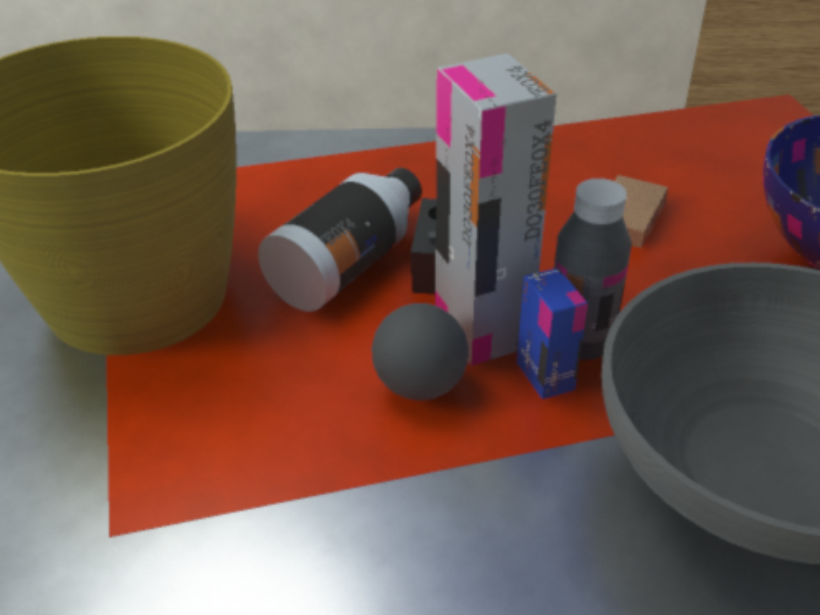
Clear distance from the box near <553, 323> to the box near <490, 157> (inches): 0.4 inches
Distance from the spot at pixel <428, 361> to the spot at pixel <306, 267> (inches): 5.0 inches
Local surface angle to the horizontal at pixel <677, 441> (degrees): 30°
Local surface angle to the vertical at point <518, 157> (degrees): 0°
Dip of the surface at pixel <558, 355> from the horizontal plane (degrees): 90°
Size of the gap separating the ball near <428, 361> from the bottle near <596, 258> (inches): 2.6 inches
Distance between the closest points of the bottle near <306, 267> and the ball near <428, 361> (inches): 2.3 inches
